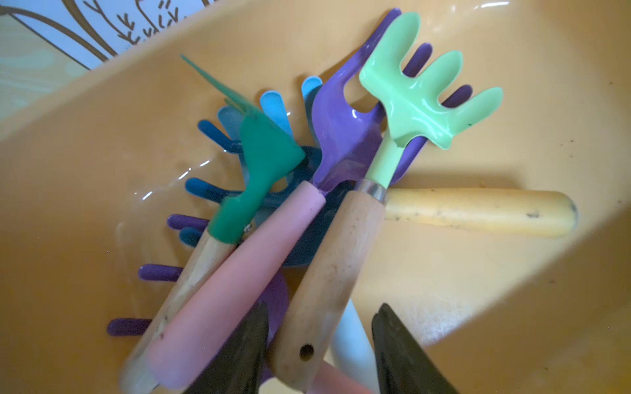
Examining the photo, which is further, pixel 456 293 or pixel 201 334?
pixel 456 293

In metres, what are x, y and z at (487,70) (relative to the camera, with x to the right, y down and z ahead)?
(0.122, -0.081, 0.157)

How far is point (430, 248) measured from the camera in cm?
13.7

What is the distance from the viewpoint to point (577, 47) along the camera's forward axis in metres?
0.16

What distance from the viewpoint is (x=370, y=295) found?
0.439 ft

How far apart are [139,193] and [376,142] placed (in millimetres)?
152

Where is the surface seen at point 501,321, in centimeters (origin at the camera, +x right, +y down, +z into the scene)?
(10.8, 7.2, 12.9)

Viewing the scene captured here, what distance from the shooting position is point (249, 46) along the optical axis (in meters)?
0.11

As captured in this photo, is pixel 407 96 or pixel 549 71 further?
pixel 549 71

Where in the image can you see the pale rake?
[341, 245]

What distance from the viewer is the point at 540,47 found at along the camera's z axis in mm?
158

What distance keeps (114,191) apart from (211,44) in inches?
3.96

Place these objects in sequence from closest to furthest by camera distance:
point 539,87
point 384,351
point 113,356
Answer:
point 384,351 < point 113,356 < point 539,87

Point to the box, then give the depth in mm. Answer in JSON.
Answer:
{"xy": [512, 307], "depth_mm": 130}

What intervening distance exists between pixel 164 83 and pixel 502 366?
227mm

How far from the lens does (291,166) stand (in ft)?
0.39

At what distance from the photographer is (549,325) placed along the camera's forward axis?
0.421 feet

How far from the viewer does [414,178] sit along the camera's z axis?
0.14 meters

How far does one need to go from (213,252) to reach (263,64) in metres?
0.09
